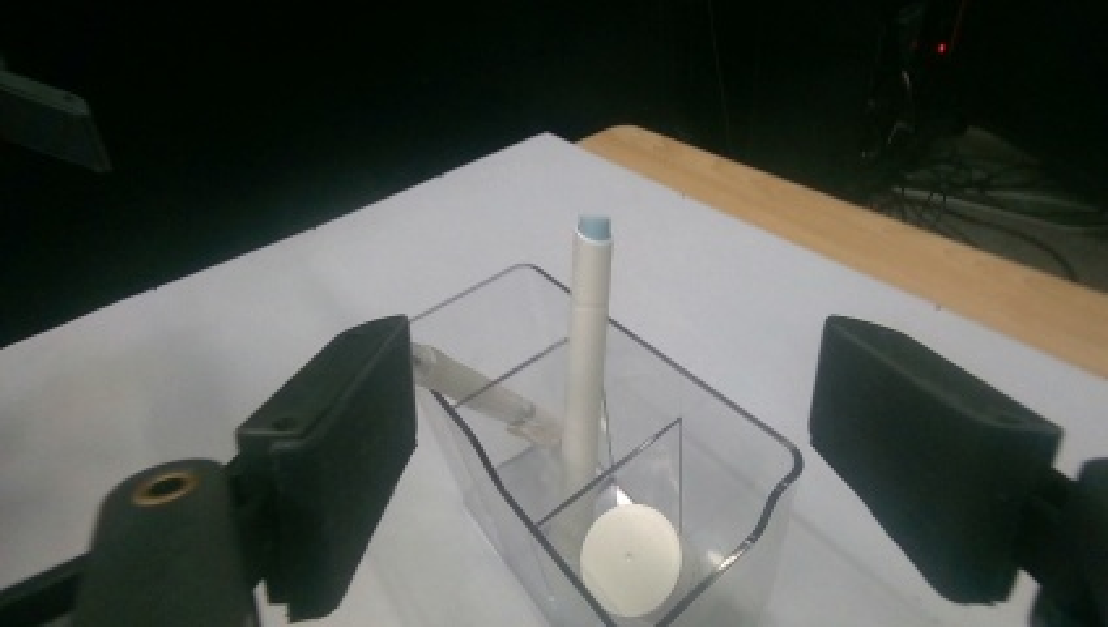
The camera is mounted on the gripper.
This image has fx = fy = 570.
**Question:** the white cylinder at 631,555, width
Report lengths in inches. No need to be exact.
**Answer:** Something like 1 inch.

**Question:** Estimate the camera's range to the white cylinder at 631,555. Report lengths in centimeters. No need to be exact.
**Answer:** 14 centimeters, roughly.

